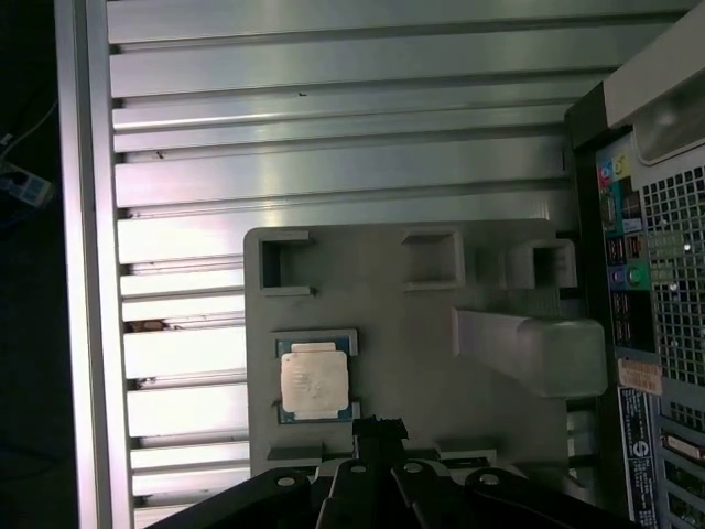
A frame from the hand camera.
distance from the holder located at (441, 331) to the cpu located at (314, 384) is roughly 0.093 m
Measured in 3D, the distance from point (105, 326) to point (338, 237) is 0.173 m.
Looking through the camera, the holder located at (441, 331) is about 0.298 m away.
